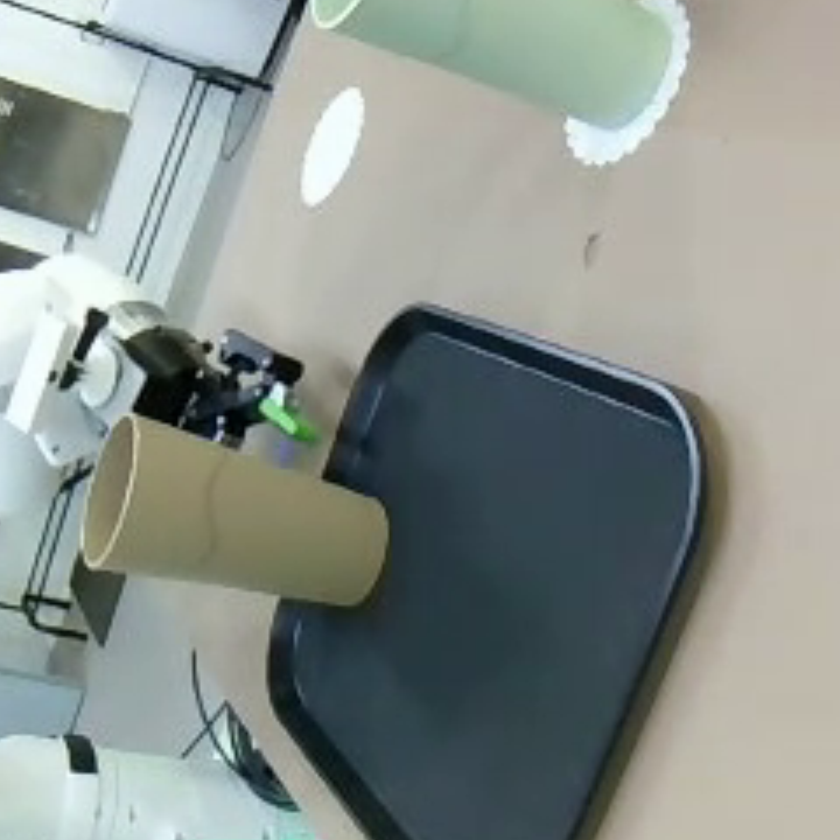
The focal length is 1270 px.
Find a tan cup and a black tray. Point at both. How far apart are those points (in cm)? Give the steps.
Tan cup: pixel (190, 509), depth ~ 65.0 cm
Black tray: pixel (463, 708), depth ~ 61.2 cm
Offset in the image plane ~ 16.9 cm
Depth offset = 65.0 - 61.2 = 3.8 cm
Distance = sqrt(offset in the image plane**2 + depth offset**2) = sqrt(16.9**2 + 3.8**2) = 17.3 cm
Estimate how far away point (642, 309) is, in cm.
55.3
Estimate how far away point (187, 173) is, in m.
4.279
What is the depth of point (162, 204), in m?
4.286
